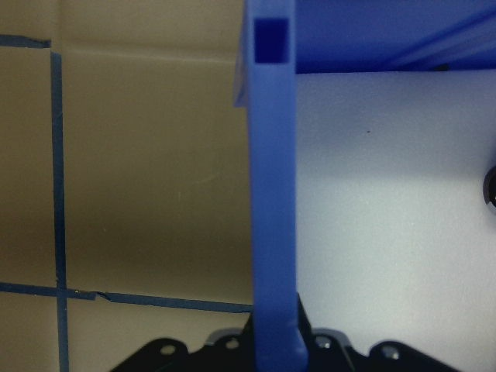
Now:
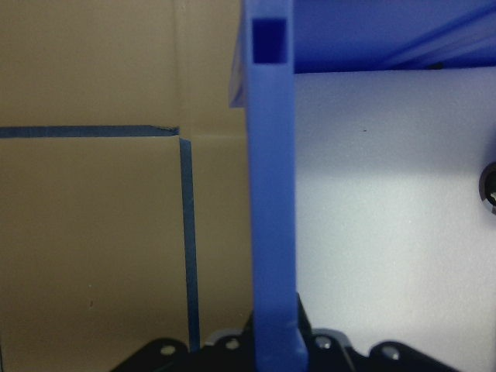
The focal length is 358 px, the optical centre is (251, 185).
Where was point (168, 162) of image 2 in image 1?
[40, 74]
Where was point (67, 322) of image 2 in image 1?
out of view
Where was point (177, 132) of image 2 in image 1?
[49, 45]
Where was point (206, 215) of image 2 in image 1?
[75, 129]
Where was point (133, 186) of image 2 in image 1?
[7, 95]
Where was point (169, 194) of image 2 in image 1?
[40, 106]
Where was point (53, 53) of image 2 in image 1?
out of view
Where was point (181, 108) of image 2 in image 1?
[54, 22]
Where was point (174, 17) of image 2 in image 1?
out of view
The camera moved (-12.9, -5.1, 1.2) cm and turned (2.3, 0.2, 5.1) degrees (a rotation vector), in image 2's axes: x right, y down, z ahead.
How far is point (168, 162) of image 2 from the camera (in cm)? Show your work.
Match in image 1: (40, 74)
Lens distortion: small
Without the rotation = (40, 74) rotated by (-2.3, -0.2, -5.1) degrees = (32, 108)
Parallax in x = 32 - 168 = -136 px
Pixels from centre = 32 - 251 = -219 px
Depth = (focal length · move right - pixels from centre · move ahead) / parallax = (358 · (-12.9) - (-219) · 1.2) / (-136) = (-4618.2 - (-262.8)) / (-136) = -4355.4 / (-136) = 32.0 cm
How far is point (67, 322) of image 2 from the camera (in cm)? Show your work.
Match in image 1: out of view, so can't triangulate
Estimated depth ≈ 34.0 cm
